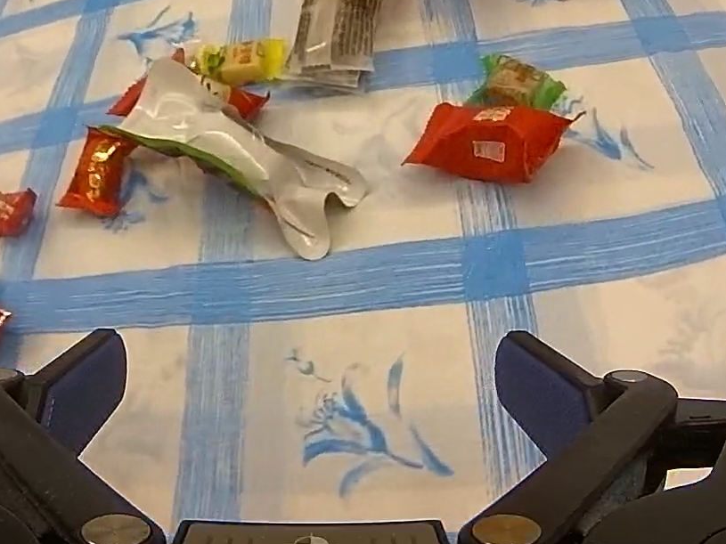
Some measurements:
**Judging by the image, how wide do you think the small red candy @ (492, 144) is?**
About 32 mm across.

**depth of the small red candy @ (492, 144)**
Maybe 265 mm.

**What is the length of the small red candy @ (492, 144) at its widest or tallest, whichever is longer?**
59 mm end to end.

